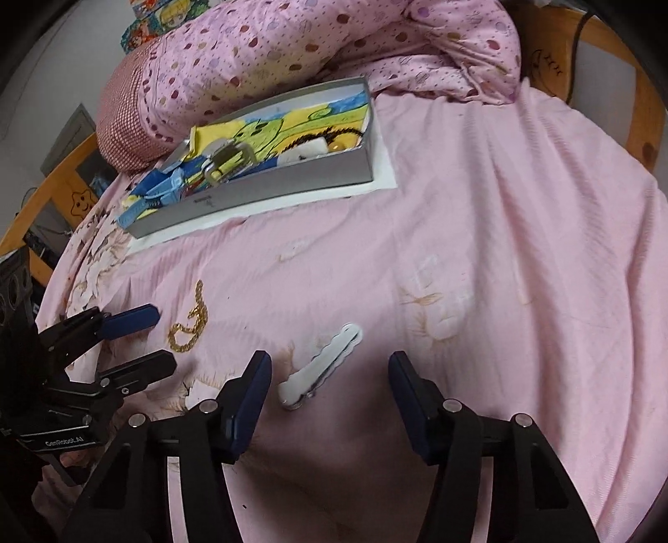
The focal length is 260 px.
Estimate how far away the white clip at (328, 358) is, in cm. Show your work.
Actual size: about 5.7 cm
Edges: (280, 403), (361, 330)
Size in pixels = sqrt((361 - 280)^2 + (403 - 330)^2) = 109 px
Depth = focal length * actual size / size in pixels = 260 * 5.7 / 109 = 13.6 cm
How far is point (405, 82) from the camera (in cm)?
27.5
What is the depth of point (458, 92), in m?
0.238
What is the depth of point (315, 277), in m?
0.161
